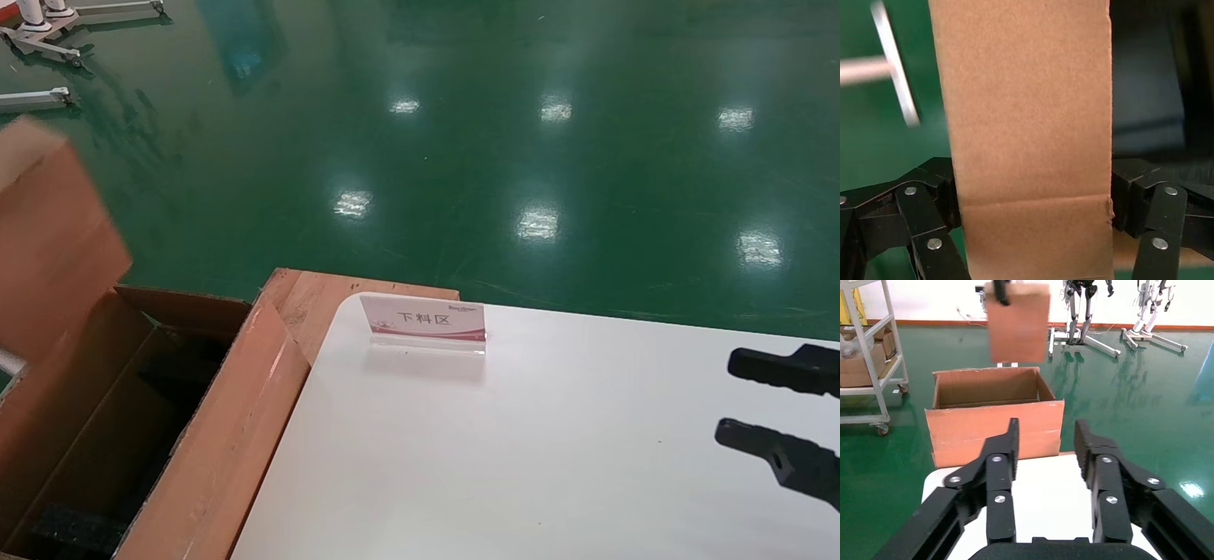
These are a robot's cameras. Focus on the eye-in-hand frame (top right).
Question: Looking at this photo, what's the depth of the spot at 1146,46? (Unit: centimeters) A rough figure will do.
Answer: 60

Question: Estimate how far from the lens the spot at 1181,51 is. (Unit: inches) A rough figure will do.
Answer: 24

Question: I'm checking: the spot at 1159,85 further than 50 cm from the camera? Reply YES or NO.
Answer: YES.

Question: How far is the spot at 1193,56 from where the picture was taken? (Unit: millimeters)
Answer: 611

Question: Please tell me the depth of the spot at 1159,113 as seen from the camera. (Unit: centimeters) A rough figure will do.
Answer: 63

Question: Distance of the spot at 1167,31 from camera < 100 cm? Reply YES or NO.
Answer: YES.

